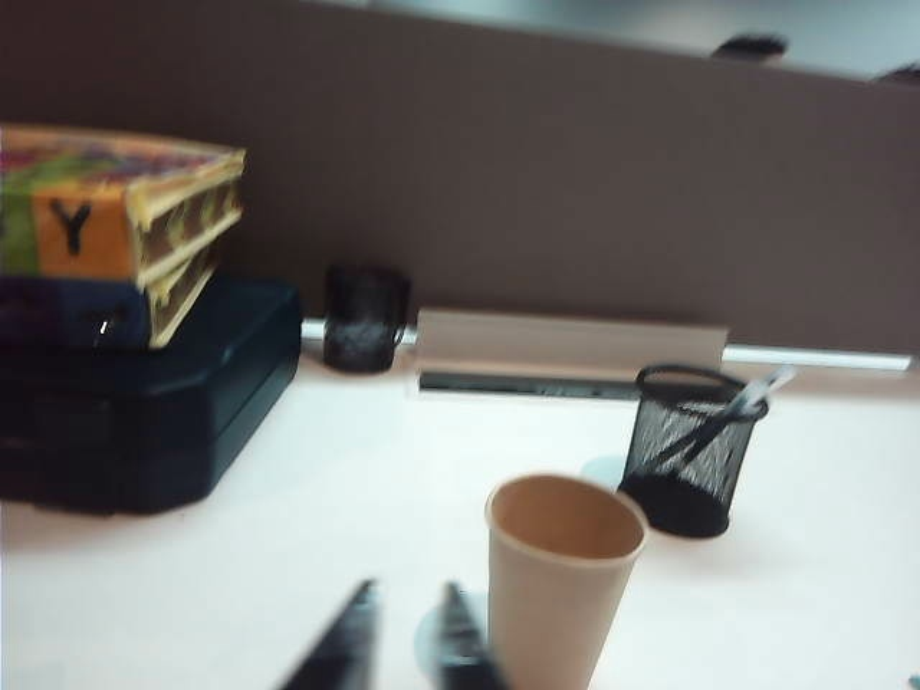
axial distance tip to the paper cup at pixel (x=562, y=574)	13.2 cm.
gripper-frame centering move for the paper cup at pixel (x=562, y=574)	4.6 cm to the right, 14.0 cm down.
